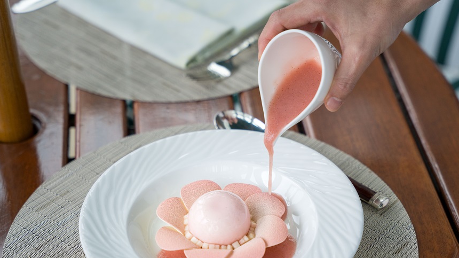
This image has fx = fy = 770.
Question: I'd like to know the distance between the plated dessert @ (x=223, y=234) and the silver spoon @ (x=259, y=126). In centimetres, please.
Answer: Approx. 18.5 cm

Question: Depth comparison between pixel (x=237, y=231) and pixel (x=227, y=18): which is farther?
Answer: Pixel (x=227, y=18)

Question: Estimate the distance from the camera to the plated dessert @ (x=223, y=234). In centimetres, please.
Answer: Approx. 68.1 cm

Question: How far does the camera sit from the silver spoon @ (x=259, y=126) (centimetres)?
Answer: Approx. 83.0 cm

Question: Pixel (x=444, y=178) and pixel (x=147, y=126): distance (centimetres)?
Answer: Approx. 32.3 cm

